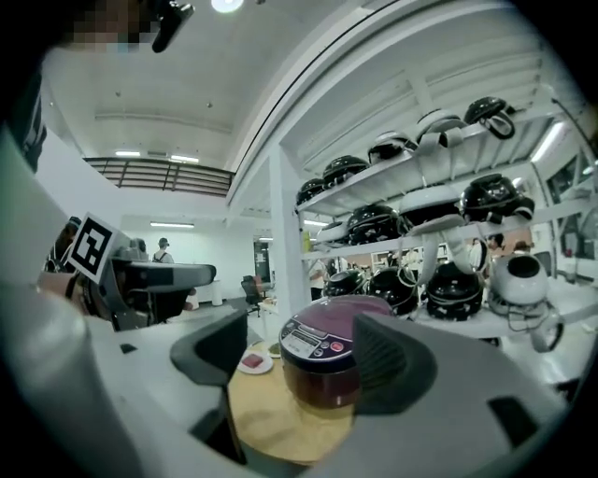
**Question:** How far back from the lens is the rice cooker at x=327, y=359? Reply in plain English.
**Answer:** Somewhere near 20 cm.

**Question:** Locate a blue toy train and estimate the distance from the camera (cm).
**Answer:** No blue toy train in view, so I can't say.

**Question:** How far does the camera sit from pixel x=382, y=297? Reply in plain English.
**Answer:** That's 71 cm.

